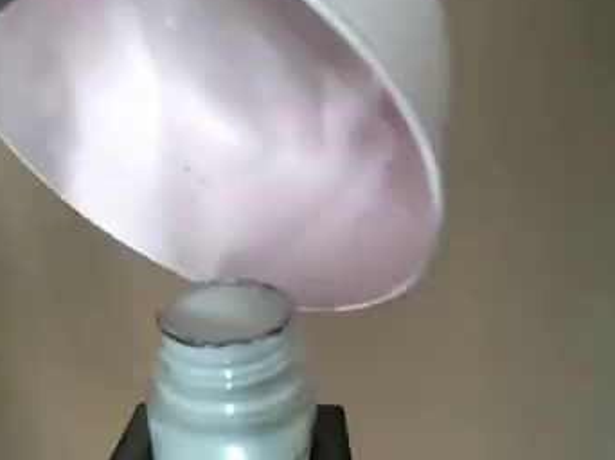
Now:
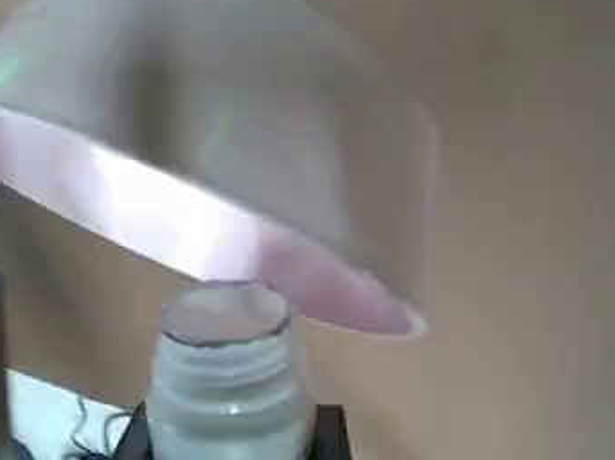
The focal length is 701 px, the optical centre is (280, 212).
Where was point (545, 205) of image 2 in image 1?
[484, 316]
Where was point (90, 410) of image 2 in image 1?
out of view
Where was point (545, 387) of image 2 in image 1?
out of view
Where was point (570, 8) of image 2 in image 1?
[520, 119]
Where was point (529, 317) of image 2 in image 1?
[460, 440]
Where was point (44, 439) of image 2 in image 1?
out of view
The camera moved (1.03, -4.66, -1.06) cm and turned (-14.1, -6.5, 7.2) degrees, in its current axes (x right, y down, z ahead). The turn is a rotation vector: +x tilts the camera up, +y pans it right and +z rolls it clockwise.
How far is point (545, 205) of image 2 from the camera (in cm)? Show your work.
In image 1: (484, 316)
Lens distortion: small
Corrected for the turn = (484, 316) rotated by (14.1, 6.5, -7.2) degrees = (574, 111)
Disparity in y = 111 - 205 = -94 px
Pixels from centre = 111 - 212 = -101 px
Depth = (focal length * move down - pixels from centre * move ahead) / disparity = (701 * (-4.66) - (-101) * (-1.06)) / (-94) = (-3266.66 - 107.06) / (-94) = -3373.72 / (-94) = 35.9 cm
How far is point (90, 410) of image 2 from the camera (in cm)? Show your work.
In image 1: out of view, so can't triangulate
Estimated depth ~ 89.4 cm
